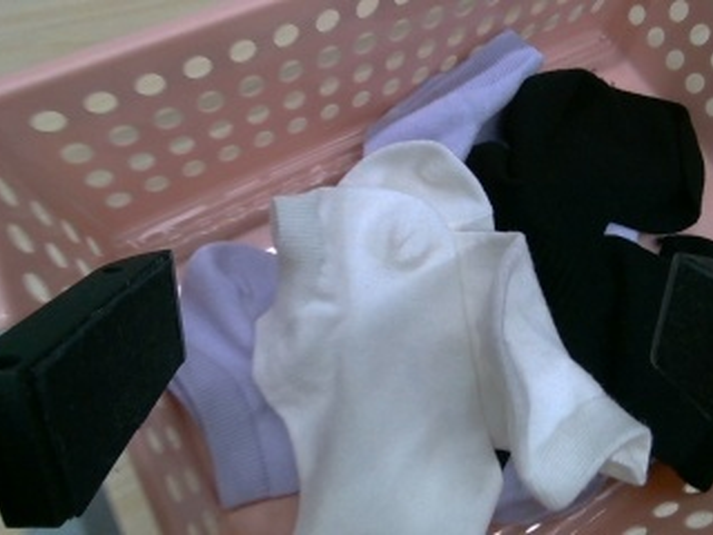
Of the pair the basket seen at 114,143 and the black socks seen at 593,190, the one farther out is the black socks.
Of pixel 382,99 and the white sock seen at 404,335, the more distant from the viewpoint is pixel 382,99.
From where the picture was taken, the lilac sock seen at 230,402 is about 7.0 inches away.
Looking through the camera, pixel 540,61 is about 8.2 inches away.
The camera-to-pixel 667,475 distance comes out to 6.8 inches.
